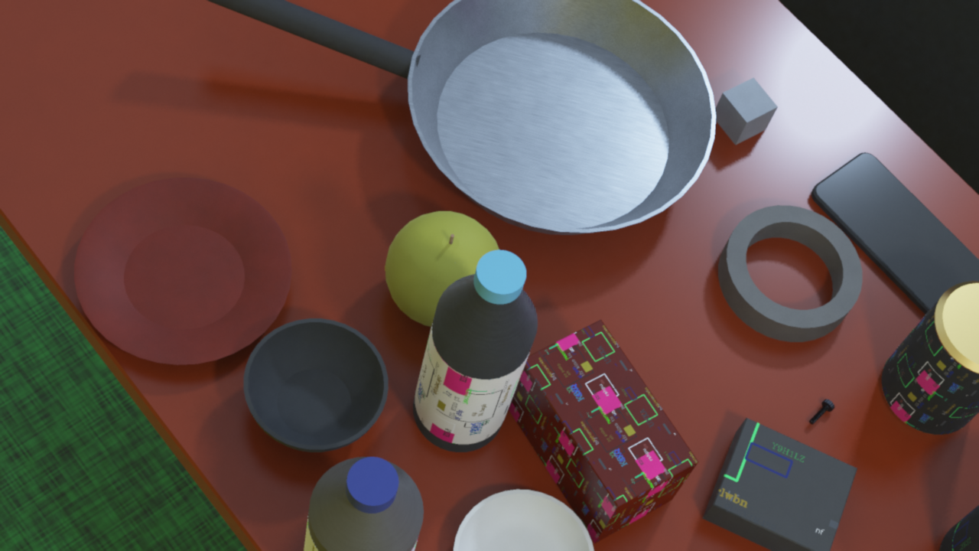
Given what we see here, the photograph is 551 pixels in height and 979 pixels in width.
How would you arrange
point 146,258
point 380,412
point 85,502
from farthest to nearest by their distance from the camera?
1. point 85,502
2. point 146,258
3. point 380,412

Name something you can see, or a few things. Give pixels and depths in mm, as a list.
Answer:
- cube (744, 111): 1220 mm
- bolt (824, 408): 1132 mm

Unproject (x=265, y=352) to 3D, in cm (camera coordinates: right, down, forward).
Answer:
(-15.5, 5.3, 106.6)

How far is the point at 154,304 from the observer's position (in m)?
1.097

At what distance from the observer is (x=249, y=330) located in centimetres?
108.7

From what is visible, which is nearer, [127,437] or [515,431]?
[515,431]

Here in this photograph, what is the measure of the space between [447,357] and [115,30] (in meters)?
0.433

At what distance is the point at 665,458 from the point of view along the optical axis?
3.347 ft

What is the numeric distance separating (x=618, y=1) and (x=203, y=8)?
1.091 ft

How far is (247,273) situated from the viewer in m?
1.119

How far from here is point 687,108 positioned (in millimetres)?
1223

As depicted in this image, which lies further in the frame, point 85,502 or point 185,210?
point 85,502

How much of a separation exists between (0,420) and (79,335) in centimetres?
15.4

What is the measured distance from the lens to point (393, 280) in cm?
108.3

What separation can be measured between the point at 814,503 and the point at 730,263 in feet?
0.637

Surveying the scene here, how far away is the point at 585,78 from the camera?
4.096 feet

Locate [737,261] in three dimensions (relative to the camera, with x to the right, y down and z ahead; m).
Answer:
(0.187, -0.011, 1.161)

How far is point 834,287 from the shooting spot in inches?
46.68
